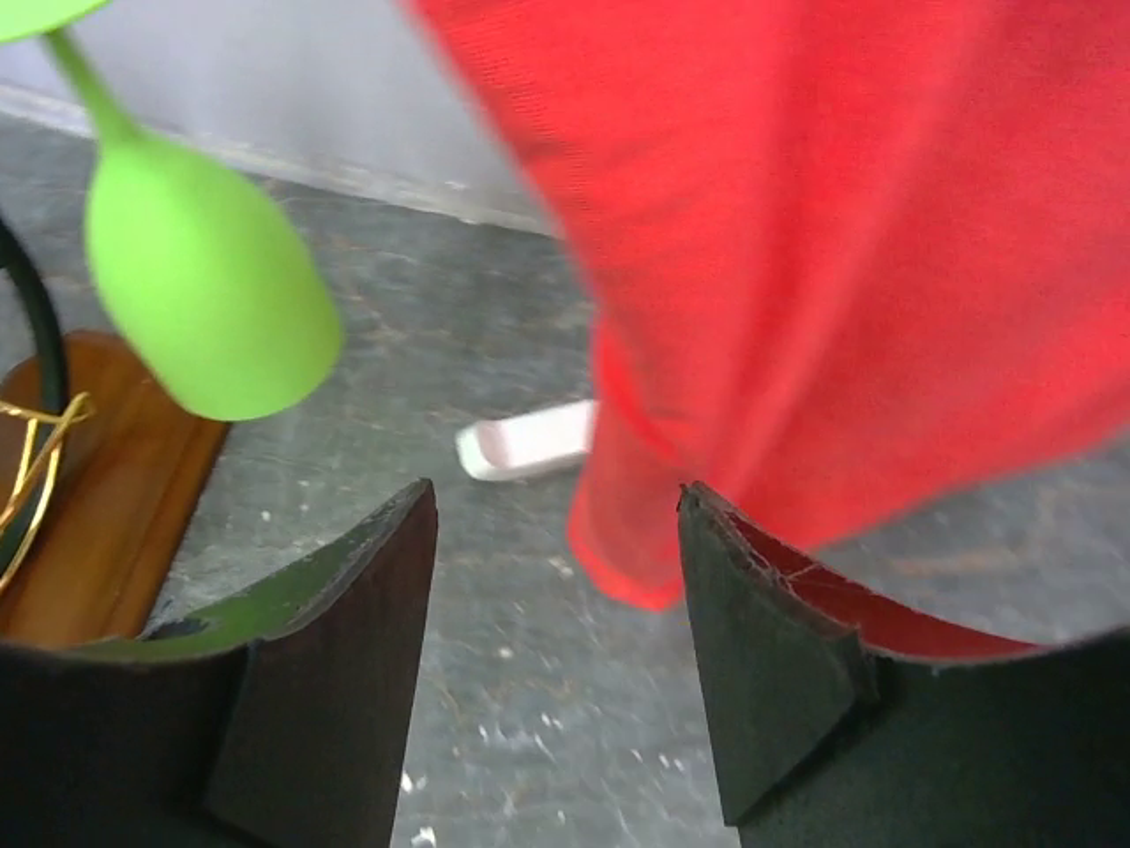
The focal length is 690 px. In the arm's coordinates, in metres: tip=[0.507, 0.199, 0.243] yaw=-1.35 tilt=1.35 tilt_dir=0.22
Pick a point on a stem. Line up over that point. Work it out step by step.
Stem: at (115, 124)
Spot straight below the gripper: (548, 655)
Offset right in the picture ~ -0.139 m
Offset up in the picture ~ 0.129 m
Picture right, in the arm's axes = (cos(yaw), sin(yaw)) = (cos(-1.35), sin(-1.35)) = (0.219, -0.976)
Picture up, in the arm's axes = (-sin(yaw), cos(yaw)) = (0.976, 0.219)
Move = offset right * picture right + offset up * picture up = -0.139 * (0.219, -0.976) + 0.129 * (0.976, 0.219) = (0.095, 0.164) m
New position = tip + move = (0.507, 0.199) + (0.095, 0.164) = (0.602, 0.363) m
Distance to move = sqrt(0.095**2 + 0.164**2) = 0.190 m
Lined up already (within 0.02 m)? 0.190 >= 0.02, so no
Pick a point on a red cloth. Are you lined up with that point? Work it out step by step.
Red cloth: at (844, 221)
Spot straight below the gripper: (548, 655)
Offset right in the picture ~ 0.060 m
Offset up in the picture ~ 0.052 m
Picture right, in the arm's axes = (cos(yaw), sin(yaw)) = (cos(-1.35), sin(-1.35)) = (0.219, -0.976)
Picture up, in the arm's axes = (-sin(yaw), cos(yaw)) = (0.976, 0.219)
Move = offset right * picture right + offset up * picture up = 0.060 * (0.219, -0.976) + 0.052 * (0.976, 0.219) = (0.064, -0.047) m
New position = tip + move = (0.507, 0.199) + (0.064, -0.047) = (0.571, 0.152) m
Distance to move = sqrt(0.064**2 + (-0.047)**2) = 0.079 m
Lined up (within 0.02 m)? 0.079 >= 0.02, so no
